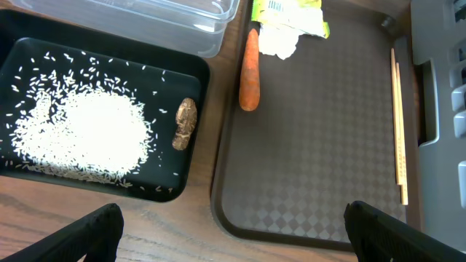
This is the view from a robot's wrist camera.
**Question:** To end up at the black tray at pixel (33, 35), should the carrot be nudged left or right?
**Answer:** left

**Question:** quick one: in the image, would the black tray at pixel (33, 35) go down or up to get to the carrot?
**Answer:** down

